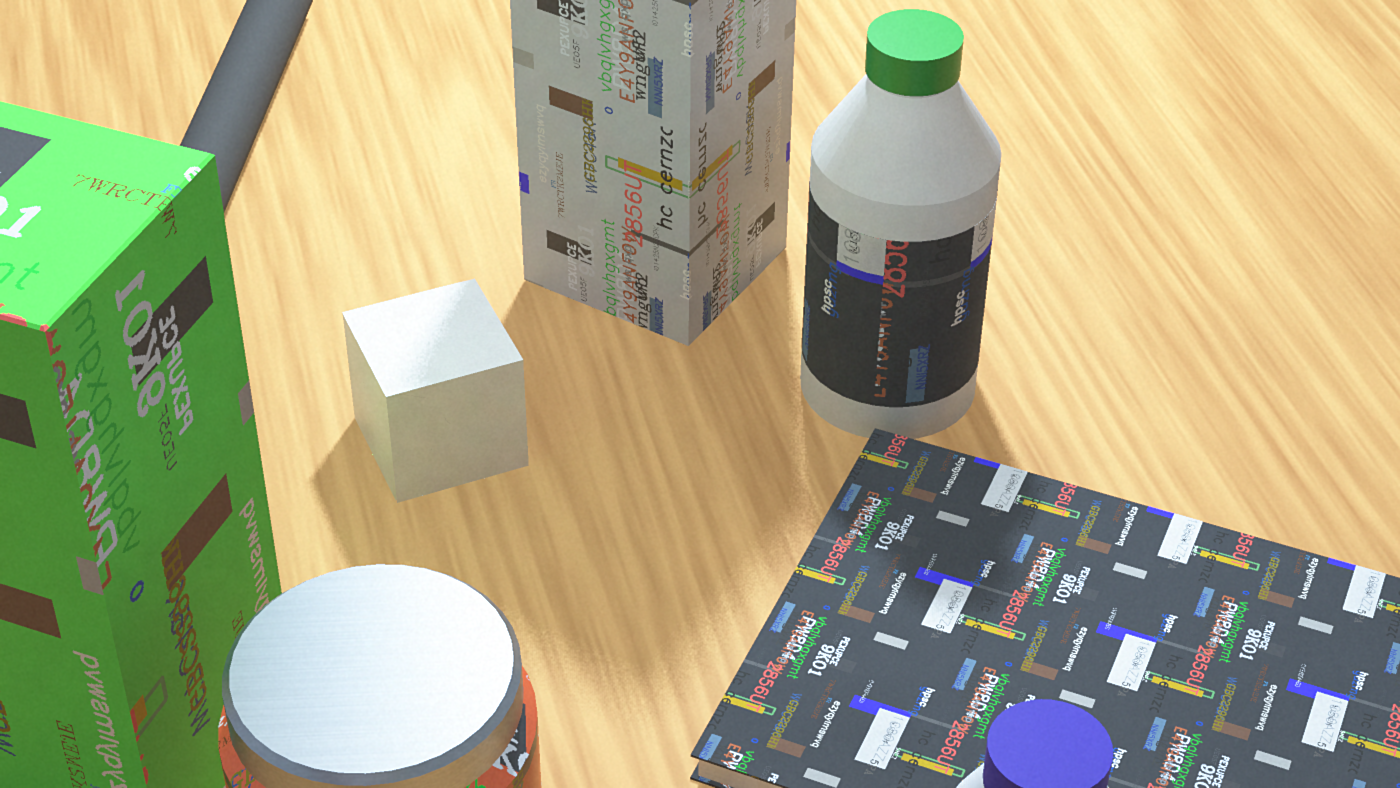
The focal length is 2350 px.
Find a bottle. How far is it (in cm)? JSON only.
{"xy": [899, 237], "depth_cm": 74.2}
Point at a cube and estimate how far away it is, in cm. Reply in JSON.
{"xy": [437, 389], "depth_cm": 74.9}
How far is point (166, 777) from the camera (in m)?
0.632
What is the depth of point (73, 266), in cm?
53.7
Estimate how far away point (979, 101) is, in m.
0.954
